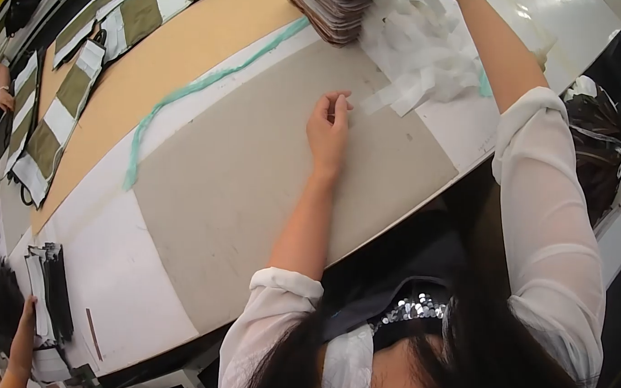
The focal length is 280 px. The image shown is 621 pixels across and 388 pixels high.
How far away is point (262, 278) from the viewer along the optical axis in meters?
0.371

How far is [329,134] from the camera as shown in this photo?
405 mm

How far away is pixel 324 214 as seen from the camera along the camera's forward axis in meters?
0.415

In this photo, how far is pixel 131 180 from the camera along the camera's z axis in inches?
19.50

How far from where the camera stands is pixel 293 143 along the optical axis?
1.567 feet

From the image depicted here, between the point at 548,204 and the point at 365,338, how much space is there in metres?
0.229

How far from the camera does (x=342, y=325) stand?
0.280m

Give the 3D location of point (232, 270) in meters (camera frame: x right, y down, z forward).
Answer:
(-0.133, 0.131, 0.453)

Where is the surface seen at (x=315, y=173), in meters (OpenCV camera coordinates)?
(0.008, -0.030, 0.413)

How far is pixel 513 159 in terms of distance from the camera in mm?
237

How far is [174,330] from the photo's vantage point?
1.437 feet

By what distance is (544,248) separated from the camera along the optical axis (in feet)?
0.598

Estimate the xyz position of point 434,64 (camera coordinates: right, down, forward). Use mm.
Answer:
(222, -232, 429)

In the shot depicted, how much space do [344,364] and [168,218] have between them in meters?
0.403

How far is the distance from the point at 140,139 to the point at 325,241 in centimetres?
43.4
